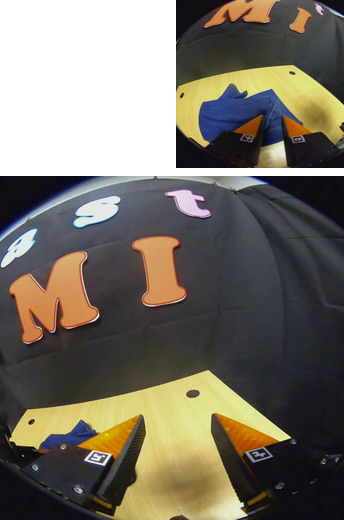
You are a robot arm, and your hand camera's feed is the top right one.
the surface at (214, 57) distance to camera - 36.9 centimetres
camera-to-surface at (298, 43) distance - 38.4 centimetres
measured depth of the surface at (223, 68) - 46.3 centimetres
